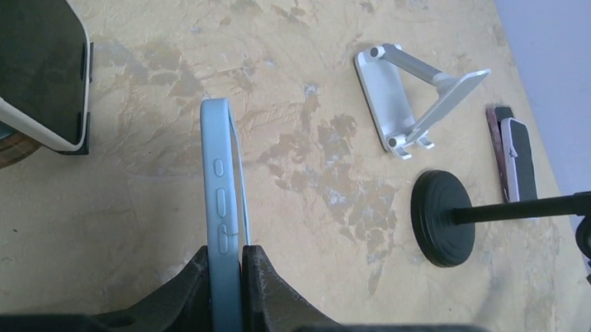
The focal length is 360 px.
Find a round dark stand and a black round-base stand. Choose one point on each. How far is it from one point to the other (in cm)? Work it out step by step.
Round dark stand: at (445, 216), depth: about 39.2 cm
Black round-base stand: at (445, 239), depth: about 38.7 cm
Gap across the image: about 2.4 cm
Depth gap = 39.2 - 38.7 = 0.5 cm
Straight-line distance = sqrt(gap across the image^2 + depth gap^2) = sqrt(2.4^2 + 0.5^2) = 2.5 cm
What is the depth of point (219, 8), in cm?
28.5
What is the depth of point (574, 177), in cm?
67.8
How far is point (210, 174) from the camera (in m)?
0.123
